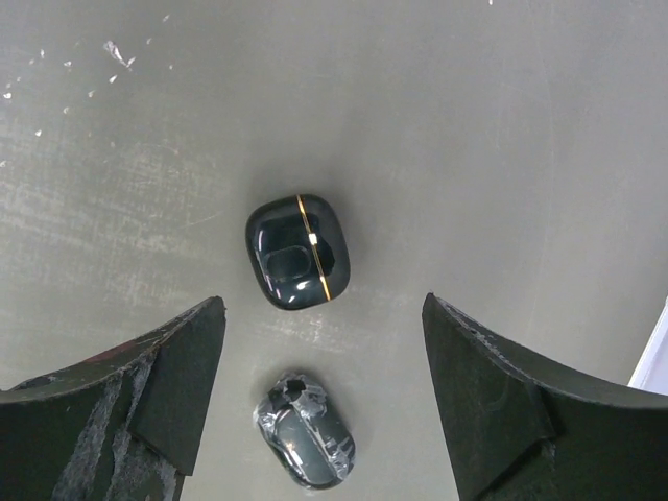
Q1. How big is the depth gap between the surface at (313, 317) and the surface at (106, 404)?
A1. Approximately 0.147 m.

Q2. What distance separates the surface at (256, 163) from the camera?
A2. Approximately 0.194 m.

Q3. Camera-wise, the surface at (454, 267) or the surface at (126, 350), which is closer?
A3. The surface at (126, 350).

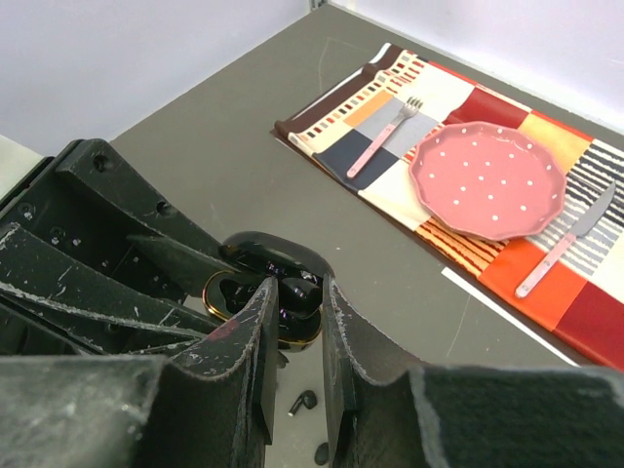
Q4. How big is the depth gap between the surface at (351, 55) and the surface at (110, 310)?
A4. Approximately 0.536 m.

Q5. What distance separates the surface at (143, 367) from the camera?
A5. Approximately 0.034 m.

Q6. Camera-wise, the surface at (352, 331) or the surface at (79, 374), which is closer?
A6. The surface at (79, 374).

